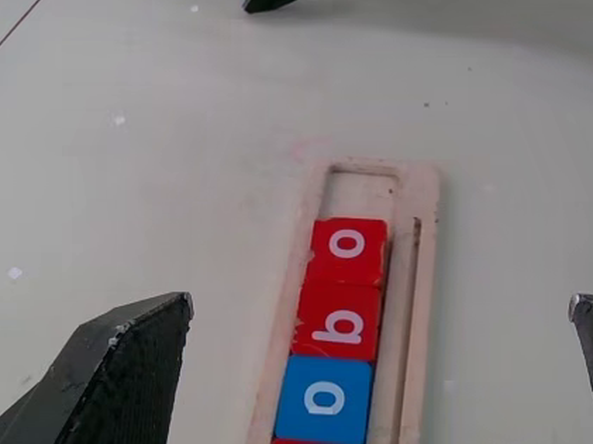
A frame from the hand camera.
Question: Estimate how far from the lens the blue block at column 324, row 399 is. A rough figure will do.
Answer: Roughly 20 centimetres.

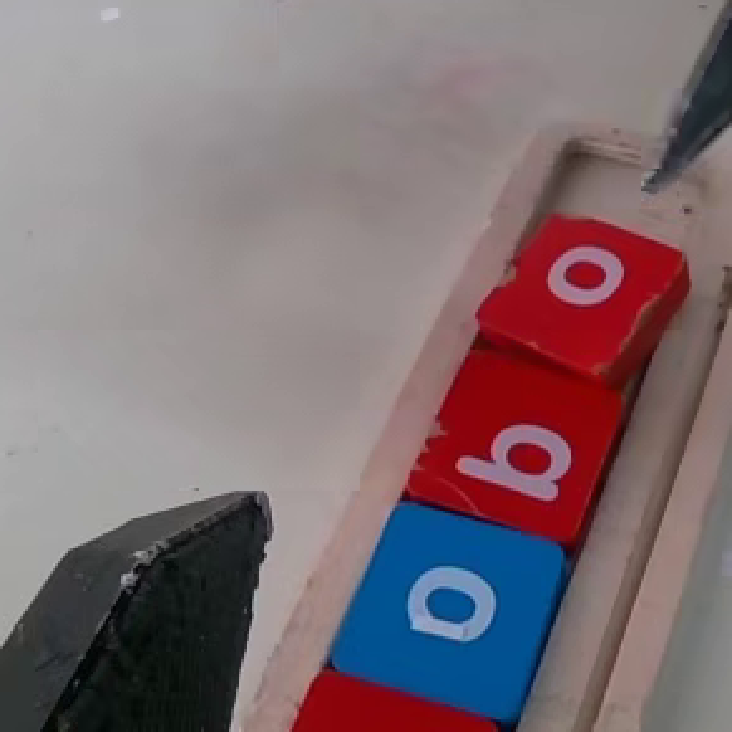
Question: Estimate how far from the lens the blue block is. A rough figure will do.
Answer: Roughly 16 centimetres.

